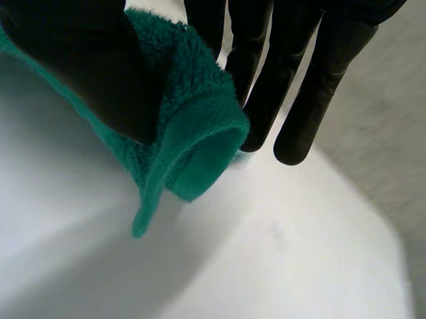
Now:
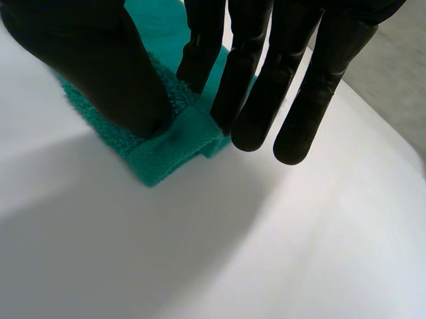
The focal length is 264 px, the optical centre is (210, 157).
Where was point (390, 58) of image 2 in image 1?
[372, 150]
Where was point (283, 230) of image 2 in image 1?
out of view
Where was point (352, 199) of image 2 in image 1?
out of view
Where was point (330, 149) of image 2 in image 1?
[325, 292]
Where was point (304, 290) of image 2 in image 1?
out of view
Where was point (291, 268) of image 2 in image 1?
out of view
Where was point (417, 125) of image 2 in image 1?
[397, 209]
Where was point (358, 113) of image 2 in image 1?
[346, 210]
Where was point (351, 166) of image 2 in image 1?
[342, 305]
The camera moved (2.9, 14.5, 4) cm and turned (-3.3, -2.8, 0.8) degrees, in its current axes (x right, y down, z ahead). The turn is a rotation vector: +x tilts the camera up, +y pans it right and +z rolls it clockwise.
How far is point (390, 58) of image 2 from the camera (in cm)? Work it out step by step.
Match in image 1: (372, 150)
Lens distortion: small
Corrected for the turn = (372, 150) rotated by (3.3, 2.8, -0.8) degrees = (391, 132)
Disparity in y = 132 − 58 = 74 px
Pixels from centre = 132 − 157 = -25 px
Depth = (focal length × move down − pixels from centre × move ahead) / disparity = (264 × 14.5 − (-25) × 4) / 74 = (3828 − (-100)) / 74 = 3928 / 74 = 53.1 cm
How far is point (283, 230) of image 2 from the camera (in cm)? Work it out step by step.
Match in image 1: out of view, so can't triangulate
Depth ≈ 16.1 cm
